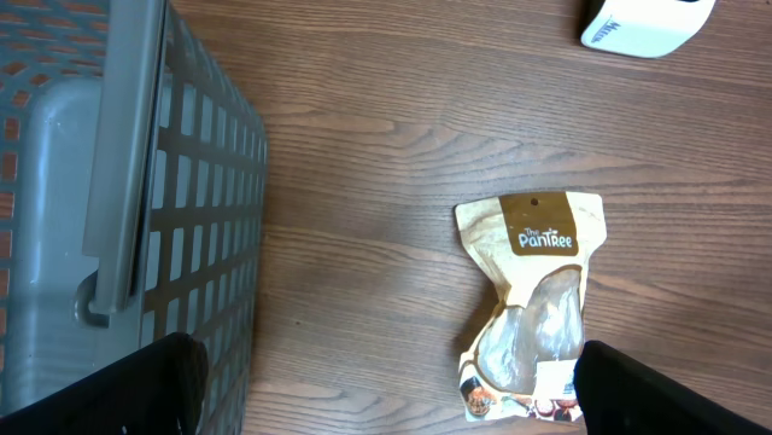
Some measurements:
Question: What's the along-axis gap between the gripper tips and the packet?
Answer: Around 10.2 in to go.

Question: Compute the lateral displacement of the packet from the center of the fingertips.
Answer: Something like 5.5 in to the right.

